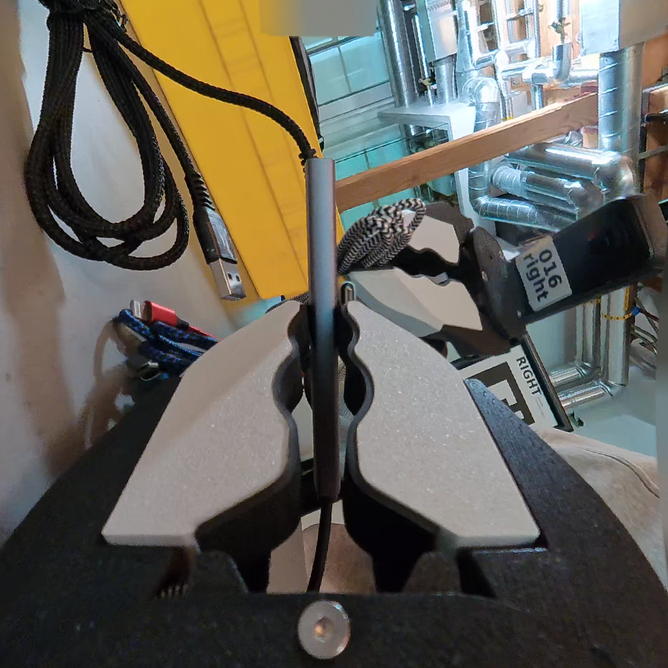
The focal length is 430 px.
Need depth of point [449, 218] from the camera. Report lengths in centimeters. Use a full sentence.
Point [449, 218] sits 24.9 centimeters from the camera.
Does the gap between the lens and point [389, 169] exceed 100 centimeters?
Yes.
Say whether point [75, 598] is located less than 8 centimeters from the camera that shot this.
Yes.
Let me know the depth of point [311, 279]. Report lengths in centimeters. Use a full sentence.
Point [311, 279] lies at roughly 12.8 centimeters from the camera.
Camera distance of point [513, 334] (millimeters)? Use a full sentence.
The distance from the camera to point [513, 334] is 258 millimeters.
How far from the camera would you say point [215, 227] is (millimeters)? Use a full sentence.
Point [215, 227] sits 144 millimeters from the camera.
